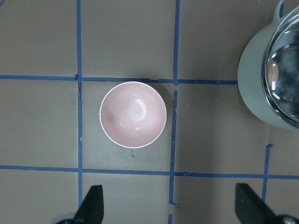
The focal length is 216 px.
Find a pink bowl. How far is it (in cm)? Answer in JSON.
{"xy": [133, 115], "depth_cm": 53.8}
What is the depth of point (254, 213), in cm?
11.8
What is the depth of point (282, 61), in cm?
47.8
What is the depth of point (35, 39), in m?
0.533
